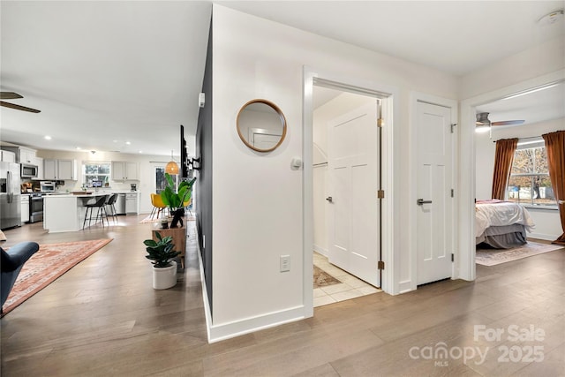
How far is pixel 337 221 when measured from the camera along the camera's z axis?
312cm

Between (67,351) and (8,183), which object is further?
(8,183)

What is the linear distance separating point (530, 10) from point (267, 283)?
296 cm

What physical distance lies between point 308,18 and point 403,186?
183 centimetres

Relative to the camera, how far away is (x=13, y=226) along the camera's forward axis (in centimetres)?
595

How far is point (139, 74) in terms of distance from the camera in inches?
112

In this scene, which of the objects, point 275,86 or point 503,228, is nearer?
point 275,86

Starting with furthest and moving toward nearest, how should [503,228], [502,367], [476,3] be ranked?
[503,228] > [476,3] > [502,367]

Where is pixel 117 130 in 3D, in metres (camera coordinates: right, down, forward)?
(-3.94, -1.39, 5.43)

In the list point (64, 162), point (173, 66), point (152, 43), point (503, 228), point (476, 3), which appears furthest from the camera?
point (64, 162)

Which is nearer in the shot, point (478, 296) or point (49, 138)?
point (478, 296)

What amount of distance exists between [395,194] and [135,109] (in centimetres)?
445

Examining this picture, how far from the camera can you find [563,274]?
114 inches

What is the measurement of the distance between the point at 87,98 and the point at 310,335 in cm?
446

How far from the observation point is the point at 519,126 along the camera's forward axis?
5289mm

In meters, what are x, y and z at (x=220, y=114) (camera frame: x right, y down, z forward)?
(-0.46, -0.55, 1.67)

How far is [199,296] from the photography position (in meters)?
2.34

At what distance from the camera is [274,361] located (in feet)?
4.76

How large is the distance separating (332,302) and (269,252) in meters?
0.93

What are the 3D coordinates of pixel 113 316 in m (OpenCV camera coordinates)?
(-1.47, 1.11, 1.97)

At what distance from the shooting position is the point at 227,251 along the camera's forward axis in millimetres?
1685

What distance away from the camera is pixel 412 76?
246 cm

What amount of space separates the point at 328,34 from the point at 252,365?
2.60 metres
